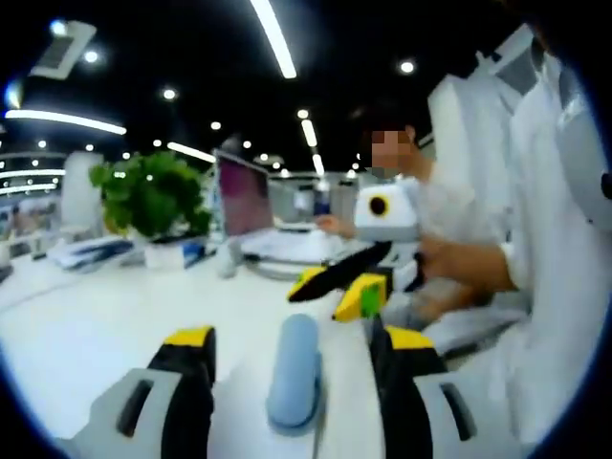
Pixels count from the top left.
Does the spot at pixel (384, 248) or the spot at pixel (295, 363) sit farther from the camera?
the spot at pixel (384, 248)
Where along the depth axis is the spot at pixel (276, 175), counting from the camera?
5.530 metres
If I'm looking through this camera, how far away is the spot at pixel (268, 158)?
5.359 metres
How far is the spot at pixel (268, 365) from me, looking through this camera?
0.134 metres
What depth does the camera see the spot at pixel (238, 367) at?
0.127 metres
